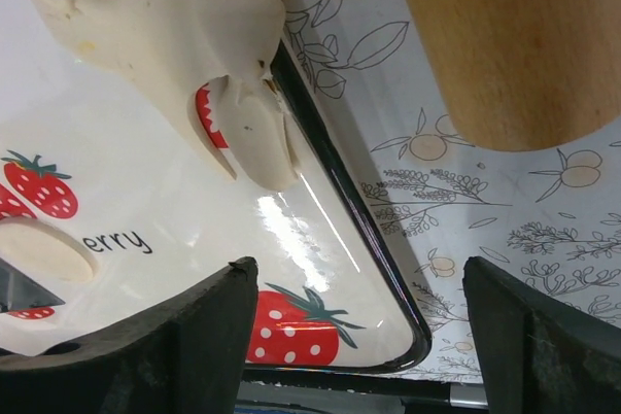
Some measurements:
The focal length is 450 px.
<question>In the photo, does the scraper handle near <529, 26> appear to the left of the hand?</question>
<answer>No.</answer>
